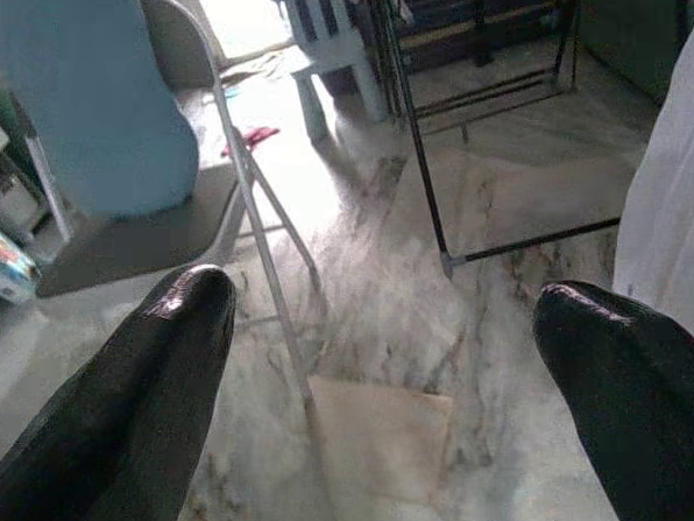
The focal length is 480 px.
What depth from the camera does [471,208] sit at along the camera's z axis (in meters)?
1.233

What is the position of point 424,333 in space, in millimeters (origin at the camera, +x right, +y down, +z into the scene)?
(161, 152, 987)

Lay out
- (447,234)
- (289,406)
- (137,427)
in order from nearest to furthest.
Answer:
(137,427)
(289,406)
(447,234)

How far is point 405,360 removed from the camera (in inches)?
37.47

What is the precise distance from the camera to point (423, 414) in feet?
2.829

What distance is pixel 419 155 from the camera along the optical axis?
97.6cm

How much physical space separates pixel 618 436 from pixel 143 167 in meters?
0.889

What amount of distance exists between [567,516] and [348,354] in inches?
19.06

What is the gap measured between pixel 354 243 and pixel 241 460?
599 mm

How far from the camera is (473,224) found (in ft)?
3.890

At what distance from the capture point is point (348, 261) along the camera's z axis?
1220mm

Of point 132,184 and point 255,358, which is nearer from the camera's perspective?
point 132,184

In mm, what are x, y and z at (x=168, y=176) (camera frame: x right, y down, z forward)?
(-315, -148, 855)

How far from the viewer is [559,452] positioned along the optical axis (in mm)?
747

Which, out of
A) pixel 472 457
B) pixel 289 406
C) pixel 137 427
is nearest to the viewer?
pixel 137 427

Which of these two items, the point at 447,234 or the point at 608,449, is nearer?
the point at 608,449

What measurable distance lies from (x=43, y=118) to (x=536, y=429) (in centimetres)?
98.6

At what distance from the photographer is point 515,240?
110.3cm

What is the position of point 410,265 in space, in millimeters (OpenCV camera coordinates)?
(152, 11, 1145)

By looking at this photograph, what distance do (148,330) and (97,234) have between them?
0.915 m

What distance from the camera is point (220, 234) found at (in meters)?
0.774

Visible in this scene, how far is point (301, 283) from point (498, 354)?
52.4 centimetres

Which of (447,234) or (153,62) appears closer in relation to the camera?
(153,62)
